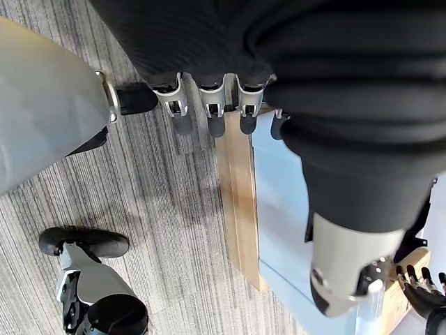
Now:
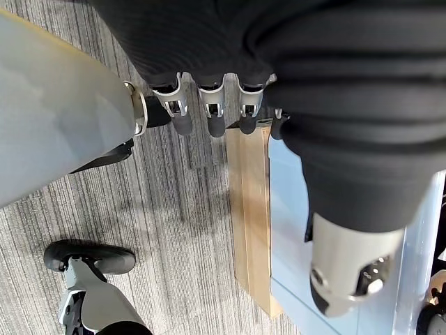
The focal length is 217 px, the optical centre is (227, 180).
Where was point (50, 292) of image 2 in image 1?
[47, 275]
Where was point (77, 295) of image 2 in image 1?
[73, 274]
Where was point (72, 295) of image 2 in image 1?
[68, 275]
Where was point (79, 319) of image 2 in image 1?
[75, 295]
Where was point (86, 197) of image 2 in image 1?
[76, 184]
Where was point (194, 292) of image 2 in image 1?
[188, 272]
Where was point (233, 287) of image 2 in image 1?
[226, 266]
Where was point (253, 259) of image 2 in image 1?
[242, 239]
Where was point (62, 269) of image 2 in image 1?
[57, 254]
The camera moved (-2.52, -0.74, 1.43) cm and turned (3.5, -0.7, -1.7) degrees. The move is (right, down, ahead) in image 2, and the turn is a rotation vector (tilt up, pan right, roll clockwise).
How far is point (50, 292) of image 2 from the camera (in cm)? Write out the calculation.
Same point in image 1: (47, 275)
Lens distortion: small
With the camera's turn undone = (47, 275) rotated by (-3.5, 0.7, 1.7) degrees = (43, 285)
Disparity in x = 43 − 50 = -7 px, too small to triangulate
Depth by eye ≈ 50.6 cm
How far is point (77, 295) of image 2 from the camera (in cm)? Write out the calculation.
Same point in image 1: (73, 274)
Lens distortion: small
With the camera's turn undone = (73, 274) rotated by (-3.5, 0.7, 1.7) degrees = (70, 285)
Disparity in y = 285 − 295 = -10 px
Pixels from centre = 285 − 180 = 105 px
Depth = (focal length × move down − pixels from centre × move ahead) ÷ disparity = (217 × (-0.74) − 105 × 1.43) ÷ (-10) = (-160.58 − 150.15) ÷ (-10) = -310.73 ÷ (-10) = 31.1 cm
